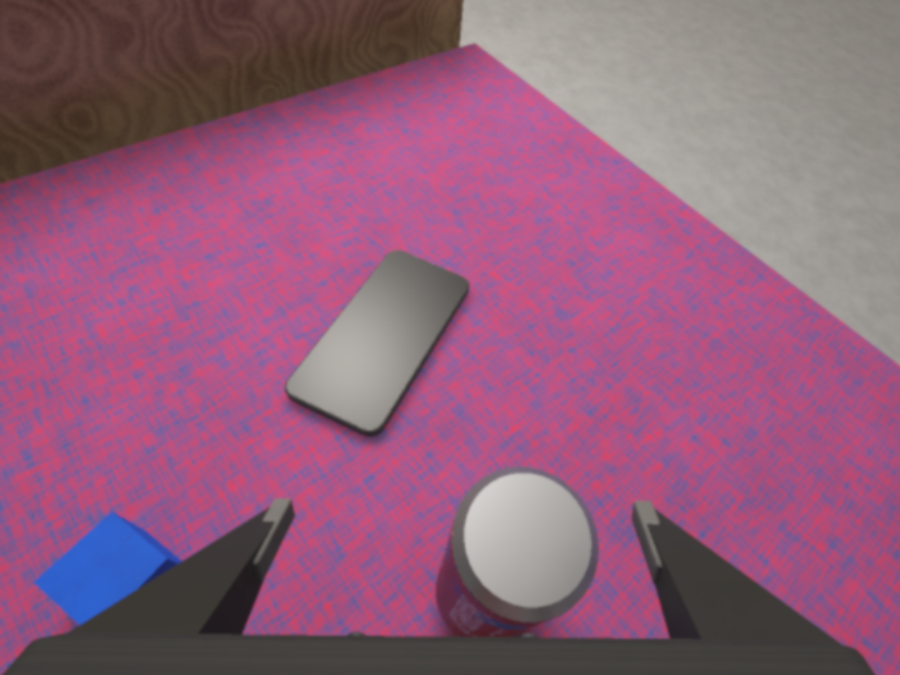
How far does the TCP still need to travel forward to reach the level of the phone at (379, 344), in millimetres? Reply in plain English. The approach-axis offset between the TCP and the phone at (379, 344) is 200 millimetres.
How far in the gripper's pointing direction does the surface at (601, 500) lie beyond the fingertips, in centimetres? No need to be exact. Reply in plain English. The surface at (601, 500) lies ahead of the gripper tips, along the gripper axis, by 13 centimetres.
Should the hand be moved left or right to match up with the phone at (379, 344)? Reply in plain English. To bring the tool in line with the phone at (379, 344), nudge it left.
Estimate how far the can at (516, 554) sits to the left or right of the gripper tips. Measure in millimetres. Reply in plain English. Compared with the fingertips, the can at (516, 554) sits off to the side by 18 millimetres right.
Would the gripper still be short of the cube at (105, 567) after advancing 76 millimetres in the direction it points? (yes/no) No
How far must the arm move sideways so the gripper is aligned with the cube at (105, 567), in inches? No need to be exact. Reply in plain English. The lateral offset of the cube at (105, 567) from the gripper fingertips is 7 inches left.
